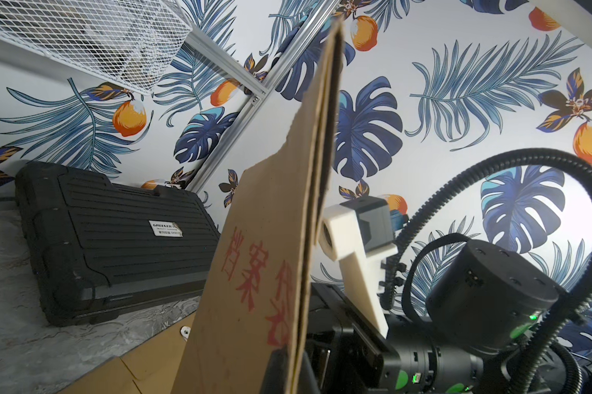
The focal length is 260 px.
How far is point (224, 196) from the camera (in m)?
0.896
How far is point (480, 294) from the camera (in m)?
0.177
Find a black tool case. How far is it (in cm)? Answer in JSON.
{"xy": [122, 244], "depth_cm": 44.9}
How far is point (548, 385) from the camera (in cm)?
22.3
